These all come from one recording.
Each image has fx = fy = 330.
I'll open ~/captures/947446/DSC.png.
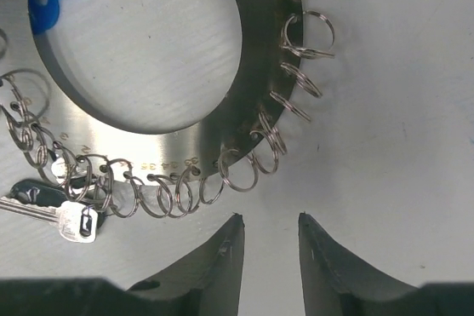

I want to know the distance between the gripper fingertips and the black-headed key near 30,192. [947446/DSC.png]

About 129 mm

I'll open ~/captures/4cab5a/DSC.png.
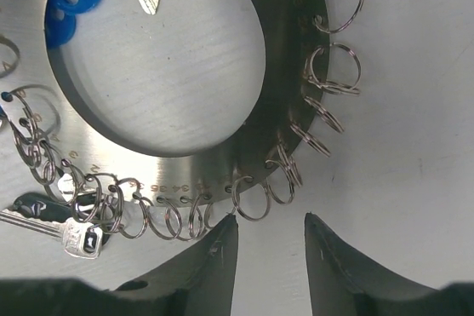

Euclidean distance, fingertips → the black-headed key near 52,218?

About 114 mm

